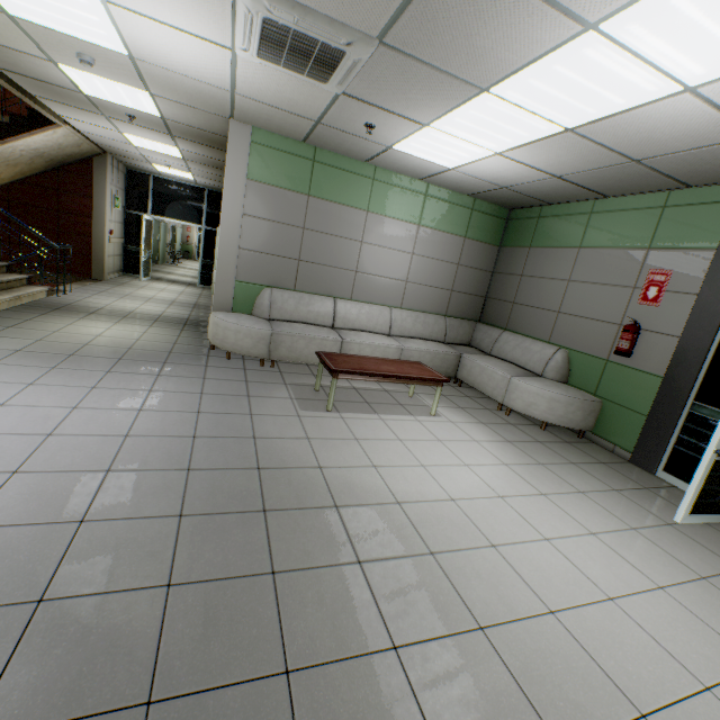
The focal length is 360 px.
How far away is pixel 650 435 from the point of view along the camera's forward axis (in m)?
4.32

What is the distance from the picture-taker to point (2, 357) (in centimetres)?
390

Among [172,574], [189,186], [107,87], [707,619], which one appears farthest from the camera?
[189,186]

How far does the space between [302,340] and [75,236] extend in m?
8.49

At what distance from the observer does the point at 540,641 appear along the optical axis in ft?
6.06

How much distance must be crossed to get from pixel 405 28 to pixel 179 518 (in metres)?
3.55

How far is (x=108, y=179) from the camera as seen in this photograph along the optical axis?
31.3 feet

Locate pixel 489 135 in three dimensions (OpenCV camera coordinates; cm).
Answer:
(140, -242, 388)

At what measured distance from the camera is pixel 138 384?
3.91m

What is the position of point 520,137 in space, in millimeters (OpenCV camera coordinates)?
(1687, -2339, 3789)

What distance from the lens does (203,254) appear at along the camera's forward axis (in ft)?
40.9

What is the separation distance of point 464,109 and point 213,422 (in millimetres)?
3819

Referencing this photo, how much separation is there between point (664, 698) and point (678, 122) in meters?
3.92

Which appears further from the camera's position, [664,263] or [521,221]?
[521,221]

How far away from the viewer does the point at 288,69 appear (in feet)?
10.6

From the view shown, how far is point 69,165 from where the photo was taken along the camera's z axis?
9133 millimetres

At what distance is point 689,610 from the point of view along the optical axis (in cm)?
226

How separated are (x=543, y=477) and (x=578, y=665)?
2.06 metres

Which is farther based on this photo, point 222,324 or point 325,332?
point 325,332

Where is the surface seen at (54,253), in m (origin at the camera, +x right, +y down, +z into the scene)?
(-8.10, -2.82, 9.55)

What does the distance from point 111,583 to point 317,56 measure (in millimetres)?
3838

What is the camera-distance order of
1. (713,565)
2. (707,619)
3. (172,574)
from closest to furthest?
(172,574) → (707,619) → (713,565)

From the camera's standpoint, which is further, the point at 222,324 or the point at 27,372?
the point at 222,324
